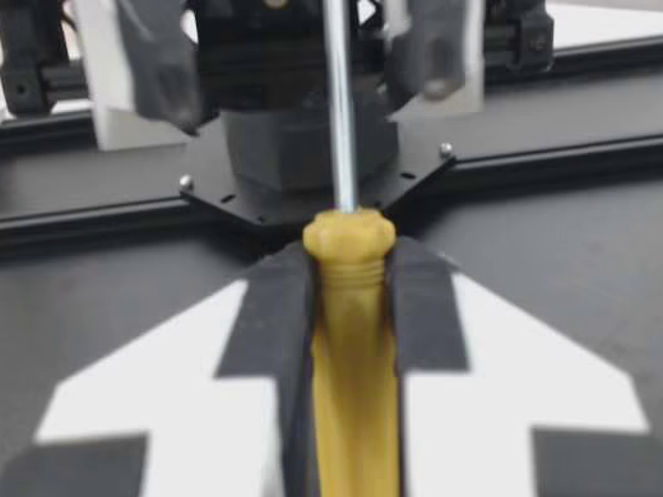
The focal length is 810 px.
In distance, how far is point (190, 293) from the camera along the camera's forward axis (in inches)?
20.43

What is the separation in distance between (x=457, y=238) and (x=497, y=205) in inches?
2.05

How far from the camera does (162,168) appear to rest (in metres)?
0.668

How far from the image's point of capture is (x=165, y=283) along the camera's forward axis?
0.532 m

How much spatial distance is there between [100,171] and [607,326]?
0.424m

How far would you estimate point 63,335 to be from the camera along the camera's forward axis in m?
0.498

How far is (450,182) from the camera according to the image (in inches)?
23.54

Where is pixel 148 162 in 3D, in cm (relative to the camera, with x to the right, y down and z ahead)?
(-15.2, -7.2, 68.1)

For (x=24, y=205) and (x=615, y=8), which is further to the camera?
(x=615, y=8)

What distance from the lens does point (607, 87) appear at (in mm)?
716

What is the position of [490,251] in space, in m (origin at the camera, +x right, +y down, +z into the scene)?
(0.103, 0.002, 0.529)

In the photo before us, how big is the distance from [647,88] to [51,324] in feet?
1.721

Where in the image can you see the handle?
(351, 381)

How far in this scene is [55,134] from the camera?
2.421ft

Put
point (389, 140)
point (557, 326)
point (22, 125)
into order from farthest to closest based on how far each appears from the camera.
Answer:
1. point (22, 125)
2. point (389, 140)
3. point (557, 326)

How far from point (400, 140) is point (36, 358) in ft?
0.997

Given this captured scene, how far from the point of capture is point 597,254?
516 millimetres

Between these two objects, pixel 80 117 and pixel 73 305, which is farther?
pixel 80 117
